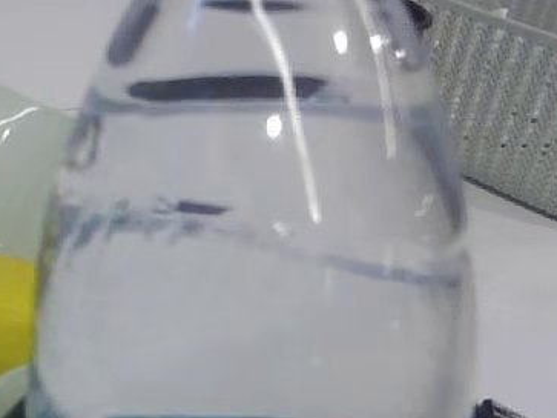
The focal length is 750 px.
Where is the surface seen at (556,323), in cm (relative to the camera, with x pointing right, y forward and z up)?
(11.5, 32.1, -4.8)

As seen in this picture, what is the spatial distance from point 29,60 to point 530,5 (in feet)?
1.11

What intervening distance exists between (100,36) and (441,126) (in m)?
0.23

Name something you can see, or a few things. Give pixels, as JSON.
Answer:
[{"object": "bottle", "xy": [253, 275]}]

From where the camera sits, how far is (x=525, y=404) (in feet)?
0.89

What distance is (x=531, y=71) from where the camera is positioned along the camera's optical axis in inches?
15.95

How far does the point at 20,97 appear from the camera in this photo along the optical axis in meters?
0.29

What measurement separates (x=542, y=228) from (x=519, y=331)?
10.4 centimetres

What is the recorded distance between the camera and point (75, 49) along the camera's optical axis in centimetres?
47.8

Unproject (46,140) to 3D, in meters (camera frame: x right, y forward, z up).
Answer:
(-0.089, 0.287, 0.026)

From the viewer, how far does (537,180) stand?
0.42 m

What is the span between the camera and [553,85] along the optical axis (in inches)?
15.68

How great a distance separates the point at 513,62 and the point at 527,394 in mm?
199

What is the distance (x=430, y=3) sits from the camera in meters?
0.43

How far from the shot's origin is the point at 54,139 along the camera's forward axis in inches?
11.29
